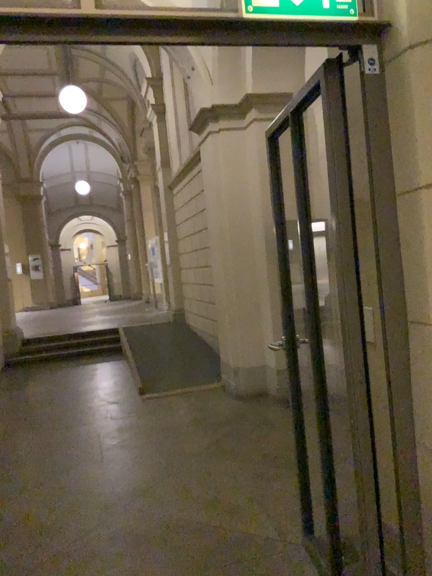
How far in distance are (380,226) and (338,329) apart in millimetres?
444

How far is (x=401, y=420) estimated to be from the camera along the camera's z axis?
1620 mm

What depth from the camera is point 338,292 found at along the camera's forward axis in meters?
1.78

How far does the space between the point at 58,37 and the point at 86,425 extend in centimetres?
406

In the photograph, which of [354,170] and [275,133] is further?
[275,133]

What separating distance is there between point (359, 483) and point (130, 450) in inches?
103

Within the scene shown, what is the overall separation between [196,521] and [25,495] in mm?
1294

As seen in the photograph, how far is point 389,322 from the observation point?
163 cm

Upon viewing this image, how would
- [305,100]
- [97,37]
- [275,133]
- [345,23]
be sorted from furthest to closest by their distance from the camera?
1. [275,133]
2. [305,100]
3. [345,23]
4. [97,37]

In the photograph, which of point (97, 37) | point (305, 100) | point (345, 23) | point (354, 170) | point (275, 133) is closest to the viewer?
point (97, 37)

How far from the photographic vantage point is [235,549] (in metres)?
2.55

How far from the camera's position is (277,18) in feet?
4.70

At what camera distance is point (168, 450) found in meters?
3.95

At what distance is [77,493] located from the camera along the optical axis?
3.34 m

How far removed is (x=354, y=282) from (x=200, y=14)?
96 cm

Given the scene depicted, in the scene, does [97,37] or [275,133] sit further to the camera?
[275,133]

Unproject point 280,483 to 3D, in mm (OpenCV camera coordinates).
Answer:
(413, 1259, 3237)

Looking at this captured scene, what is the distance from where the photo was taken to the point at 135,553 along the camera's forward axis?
259 cm

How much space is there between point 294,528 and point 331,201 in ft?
6.01

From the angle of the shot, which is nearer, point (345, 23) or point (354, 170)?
point (345, 23)

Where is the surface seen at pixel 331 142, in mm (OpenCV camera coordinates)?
(390, -491, 1679)

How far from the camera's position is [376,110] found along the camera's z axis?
157 cm

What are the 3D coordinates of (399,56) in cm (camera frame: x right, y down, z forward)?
(54, -69, 147)
